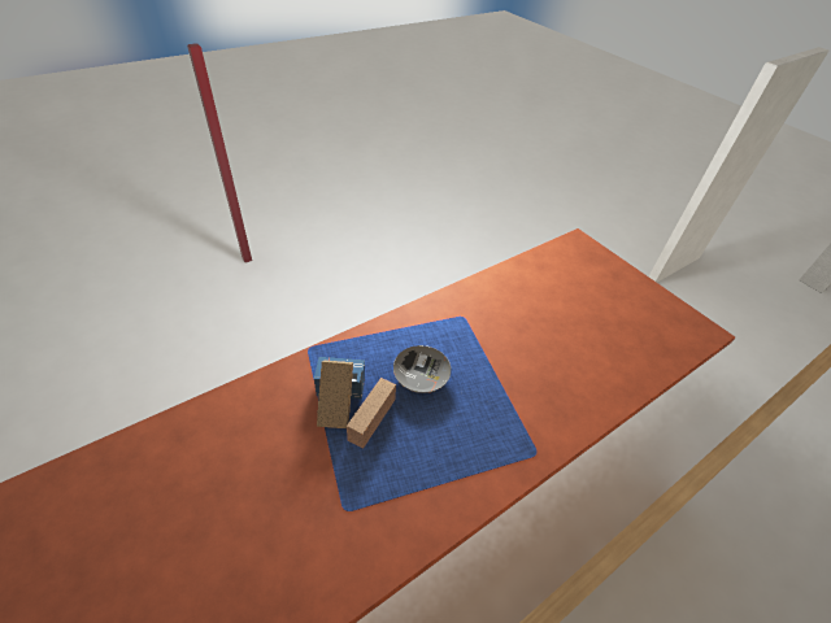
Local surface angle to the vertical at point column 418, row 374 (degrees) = 90°
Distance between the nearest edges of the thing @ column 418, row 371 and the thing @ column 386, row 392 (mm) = 18 mm
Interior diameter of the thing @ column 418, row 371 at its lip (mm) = 133 mm
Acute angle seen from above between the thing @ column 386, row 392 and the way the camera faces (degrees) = 24°
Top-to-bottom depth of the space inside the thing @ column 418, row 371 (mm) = 34 mm
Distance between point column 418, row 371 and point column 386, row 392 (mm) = 133 mm
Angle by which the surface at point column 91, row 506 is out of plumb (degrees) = 90°
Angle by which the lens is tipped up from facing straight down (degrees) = 44°
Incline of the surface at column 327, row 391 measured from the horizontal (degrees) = 43°
